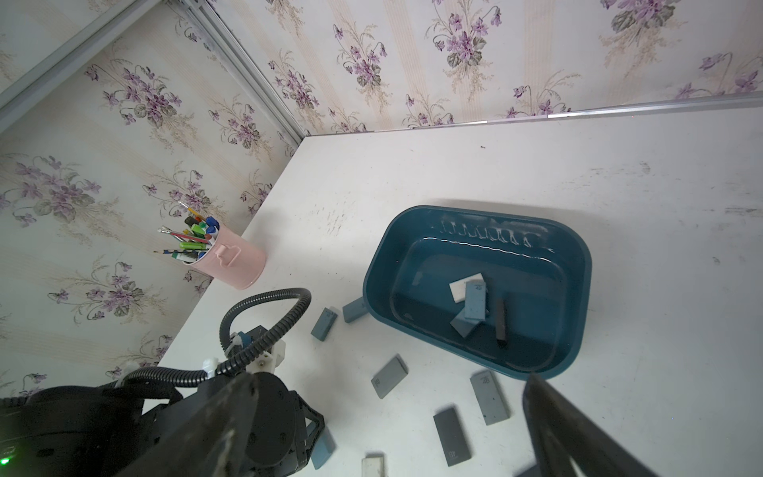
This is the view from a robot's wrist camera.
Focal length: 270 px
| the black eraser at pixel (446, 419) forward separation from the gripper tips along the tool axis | 12.0 centimeters |
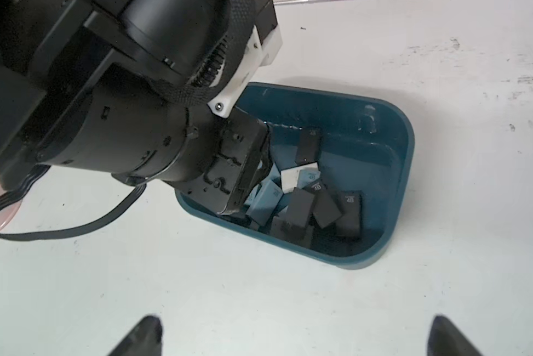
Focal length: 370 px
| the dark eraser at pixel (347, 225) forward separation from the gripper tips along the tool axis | 23.5 centimeters |
